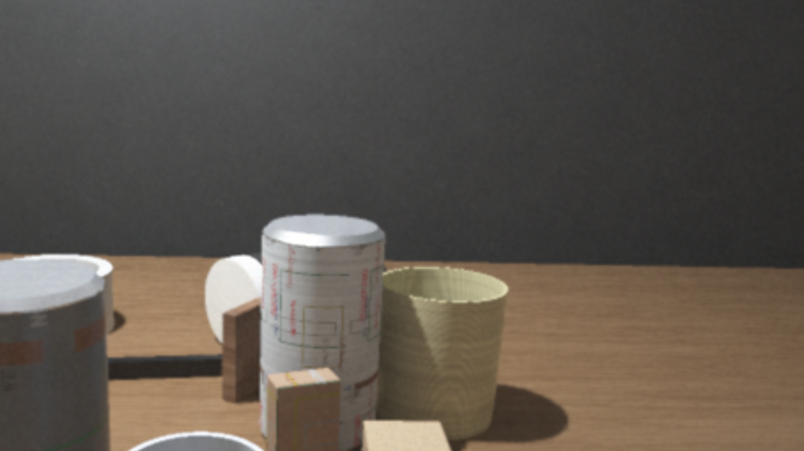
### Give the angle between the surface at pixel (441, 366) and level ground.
About 89°

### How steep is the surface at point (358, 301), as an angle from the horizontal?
About 90°

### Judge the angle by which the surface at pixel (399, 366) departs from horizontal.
About 88°

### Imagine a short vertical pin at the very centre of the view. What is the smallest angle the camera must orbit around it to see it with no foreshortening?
About 11°

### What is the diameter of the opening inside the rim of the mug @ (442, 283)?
About 7.4 cm

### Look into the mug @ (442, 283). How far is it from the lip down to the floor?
About 8.0 cm

